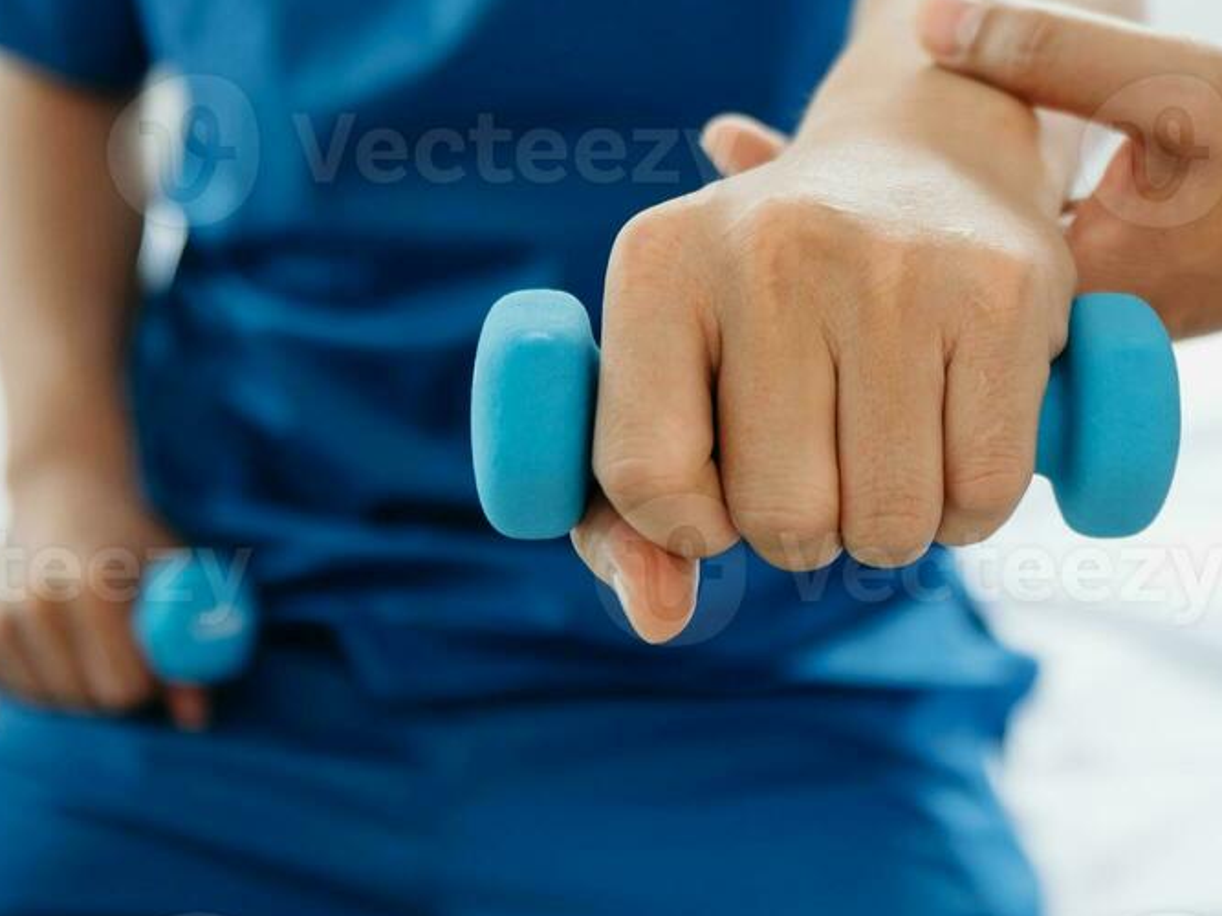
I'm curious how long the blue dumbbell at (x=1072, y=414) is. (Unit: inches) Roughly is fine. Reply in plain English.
Judging from the image, the blue dumbbell at (x=1072, y=414) is about 7 in long.
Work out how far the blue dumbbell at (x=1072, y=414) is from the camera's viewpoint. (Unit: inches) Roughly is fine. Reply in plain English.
Seen from the camera, the blue dumbbell at (x=1072, y=414) lies at a depth of 31 in.
